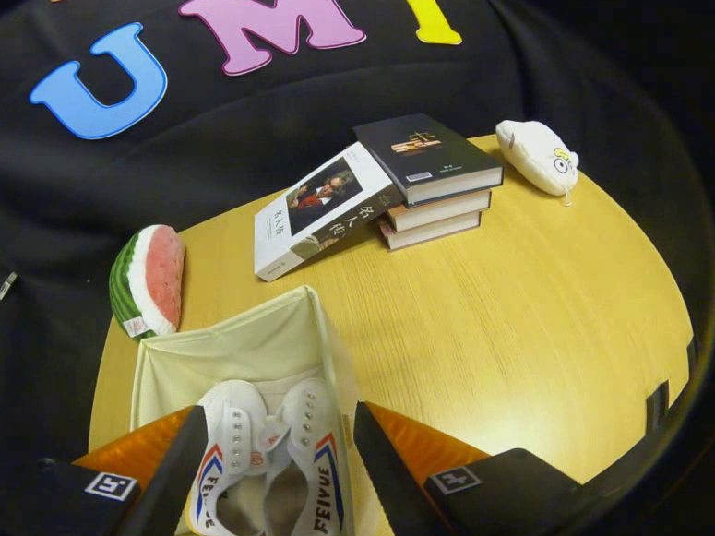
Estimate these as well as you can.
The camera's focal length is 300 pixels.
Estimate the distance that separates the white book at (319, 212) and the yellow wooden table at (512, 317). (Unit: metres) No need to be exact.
0.33 meters
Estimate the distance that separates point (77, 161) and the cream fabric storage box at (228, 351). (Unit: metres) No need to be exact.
0.72 meters
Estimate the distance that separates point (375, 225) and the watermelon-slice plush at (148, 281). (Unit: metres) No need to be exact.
0.42 meters
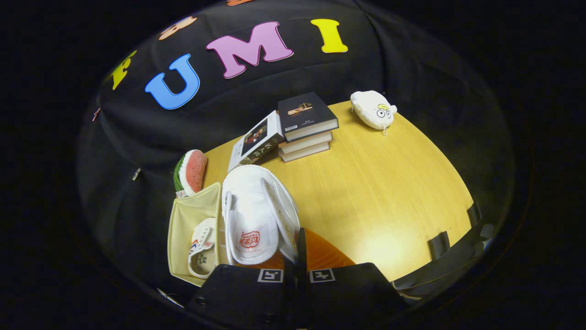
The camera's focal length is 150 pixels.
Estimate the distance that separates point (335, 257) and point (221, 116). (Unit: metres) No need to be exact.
0.85 meters
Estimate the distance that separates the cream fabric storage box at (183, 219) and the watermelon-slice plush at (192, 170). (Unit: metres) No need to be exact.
0.32 meters
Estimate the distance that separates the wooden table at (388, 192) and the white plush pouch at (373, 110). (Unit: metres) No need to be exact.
0.33 meters
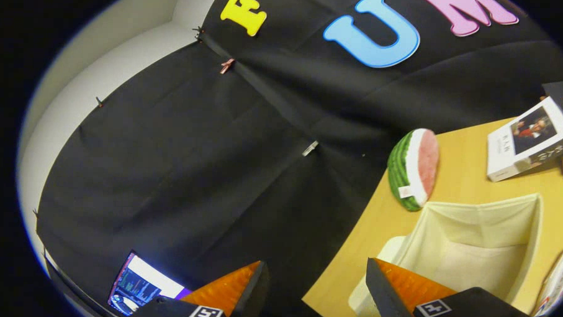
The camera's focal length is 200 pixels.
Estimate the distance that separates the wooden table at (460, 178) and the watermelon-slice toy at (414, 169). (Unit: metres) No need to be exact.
0.15 meters
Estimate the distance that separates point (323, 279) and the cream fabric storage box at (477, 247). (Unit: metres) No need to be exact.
0.50 meters
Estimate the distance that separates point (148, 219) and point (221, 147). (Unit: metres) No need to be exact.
0.58 meters
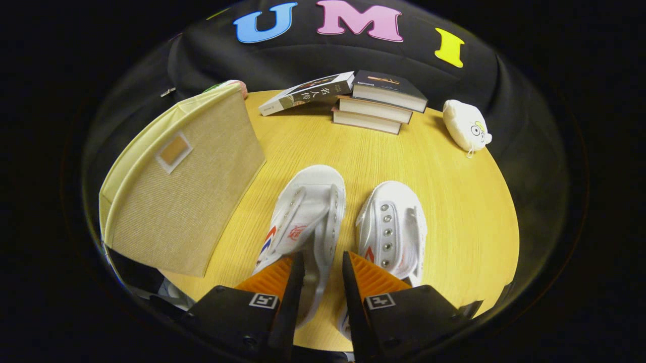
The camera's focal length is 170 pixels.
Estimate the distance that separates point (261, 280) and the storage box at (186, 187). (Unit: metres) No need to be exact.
0.15 meters
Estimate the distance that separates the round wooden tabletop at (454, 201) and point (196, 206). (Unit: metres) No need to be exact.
0.41 meters
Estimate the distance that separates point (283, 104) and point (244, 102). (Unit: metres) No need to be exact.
0.21 meters
